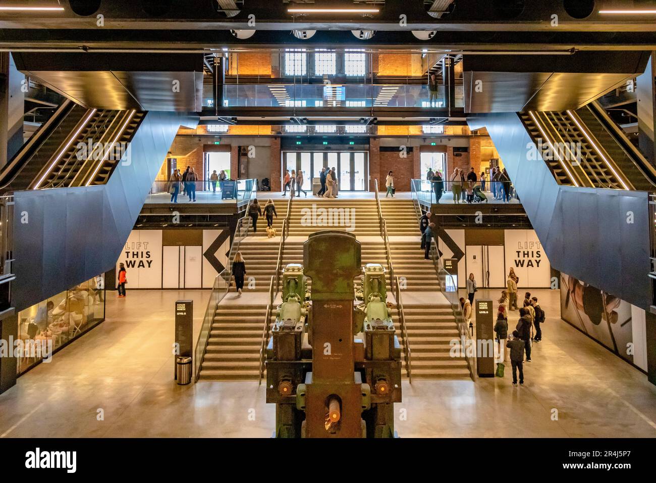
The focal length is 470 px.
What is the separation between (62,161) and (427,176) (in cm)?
1728

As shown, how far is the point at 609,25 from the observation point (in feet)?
16.5

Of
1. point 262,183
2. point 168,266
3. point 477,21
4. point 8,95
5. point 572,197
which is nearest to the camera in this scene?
point 477,21

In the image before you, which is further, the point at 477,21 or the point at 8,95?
the point at 8,95

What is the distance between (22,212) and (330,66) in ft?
84.1

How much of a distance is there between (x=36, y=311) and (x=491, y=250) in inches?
700

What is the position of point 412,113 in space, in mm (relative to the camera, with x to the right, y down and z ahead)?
(3338, -5031, 18531)

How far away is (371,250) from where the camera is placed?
1691 cm

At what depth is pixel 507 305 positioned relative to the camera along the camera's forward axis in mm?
18062

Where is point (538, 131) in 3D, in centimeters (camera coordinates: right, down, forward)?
(625, -326, 1395)

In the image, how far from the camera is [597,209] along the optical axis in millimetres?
9562

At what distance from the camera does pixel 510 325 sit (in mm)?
15508

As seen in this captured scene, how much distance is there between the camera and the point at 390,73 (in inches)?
1194

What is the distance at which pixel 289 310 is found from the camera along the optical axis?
18.5 ft

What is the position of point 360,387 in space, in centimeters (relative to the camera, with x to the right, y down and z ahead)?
(26, 117, 376)

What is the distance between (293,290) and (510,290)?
40.1 ft

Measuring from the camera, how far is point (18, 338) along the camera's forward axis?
1125 cm

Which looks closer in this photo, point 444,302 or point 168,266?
point 444,302

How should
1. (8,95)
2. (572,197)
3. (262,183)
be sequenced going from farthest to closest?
(262,183) > (8,95) > (572,197)

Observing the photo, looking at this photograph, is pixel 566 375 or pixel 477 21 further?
pixel 566 375

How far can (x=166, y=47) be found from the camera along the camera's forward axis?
19.5ft

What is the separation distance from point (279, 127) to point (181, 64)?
20.1 metres

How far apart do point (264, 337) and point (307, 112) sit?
31.7ft
